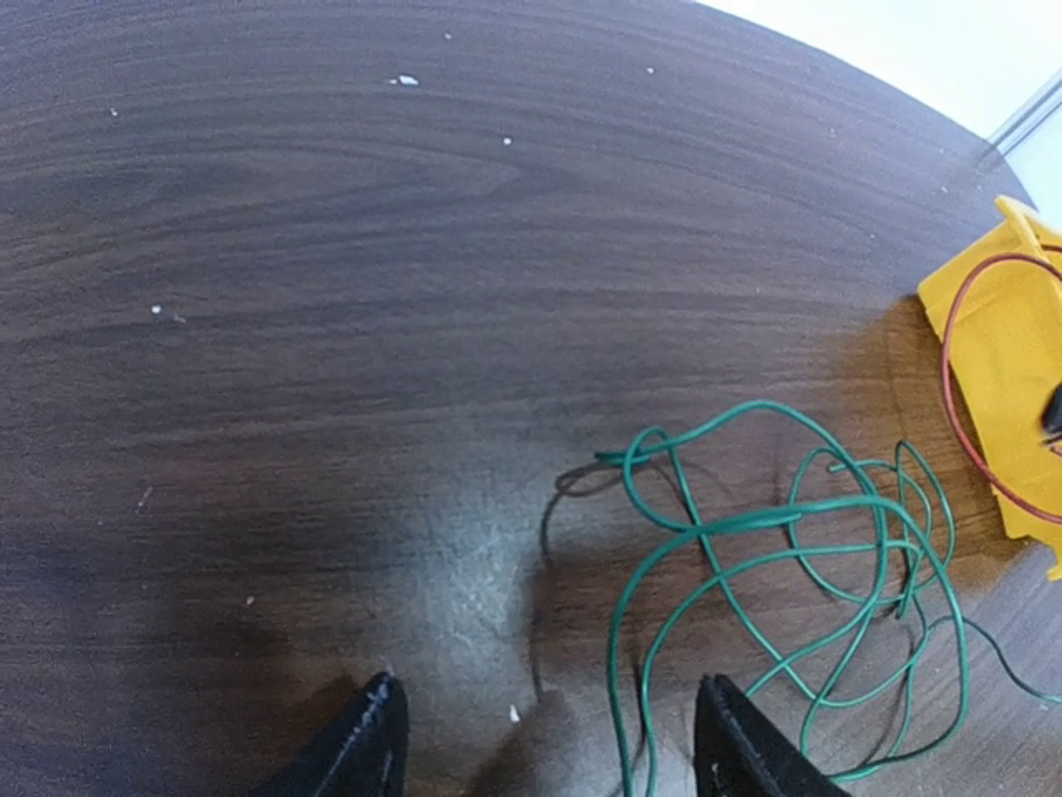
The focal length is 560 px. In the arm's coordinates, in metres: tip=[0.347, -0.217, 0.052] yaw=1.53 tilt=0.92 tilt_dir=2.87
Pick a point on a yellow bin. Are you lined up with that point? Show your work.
Yellow bin: pixel (1008, 322)
Spot straight below the gripper: (502, 694)
Error right in the picture ≈ 0.229 m
Error up in the picture ≈ 0.139 m
Picture right, in the arm's axes = (cos(yaw), sin(yaw)) = (cos(1.53), sin(1.53)) = (0.041, 0.999)
Picture up, in the arm's axes = (-sin(yaw), cos(yaw)) = (-0.999, 0.041)
Move = error right × picture right + error up × picture up = 0.229 × (0.041, 0.999) + 0.139 × (-0.999, 0.041) = (-0.129, 0.234) m
Goal = tip + move = (0.347, -0.217) + (-0.129, 0.234) = (0.218, 0.017) m
Distance to move = √((-0.129)² + 0.234²) = 0.267 m
Lined up (within 0.02 m)? 0.267 ≥ 0.02, so no
